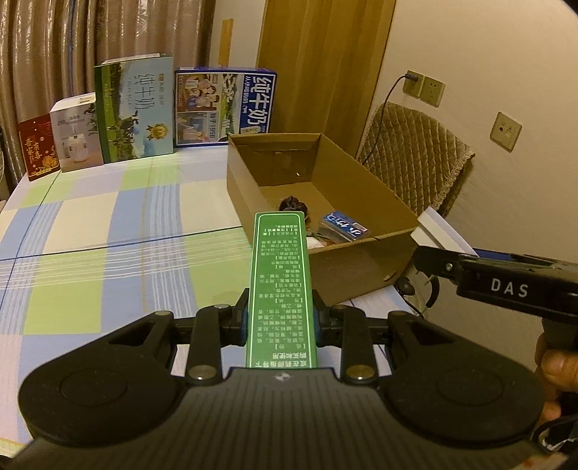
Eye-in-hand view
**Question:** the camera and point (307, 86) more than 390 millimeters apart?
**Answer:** Yes.

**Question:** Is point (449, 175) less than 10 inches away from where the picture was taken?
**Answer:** No.

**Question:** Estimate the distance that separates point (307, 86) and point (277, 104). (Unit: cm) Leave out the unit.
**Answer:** 12.2

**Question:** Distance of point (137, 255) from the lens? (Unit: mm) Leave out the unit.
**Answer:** 404

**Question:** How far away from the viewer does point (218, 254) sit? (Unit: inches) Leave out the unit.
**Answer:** 17.2

